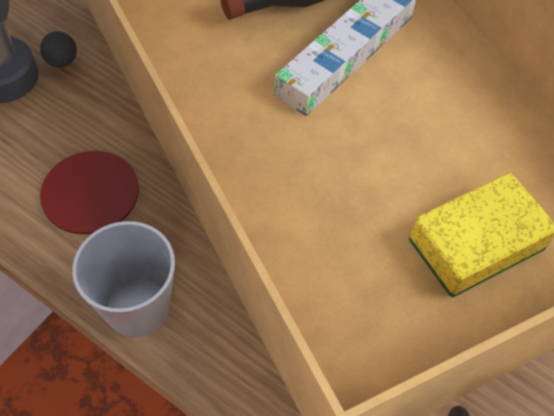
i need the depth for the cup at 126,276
69.3 centimeters.
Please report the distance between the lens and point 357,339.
67.3 centimeters.
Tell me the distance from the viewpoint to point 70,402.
146.0 centimeters.
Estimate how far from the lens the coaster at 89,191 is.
75.1 centimeters.
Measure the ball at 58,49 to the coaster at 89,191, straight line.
17.5 centimeters.
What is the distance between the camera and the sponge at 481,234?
68.7 centimeters.
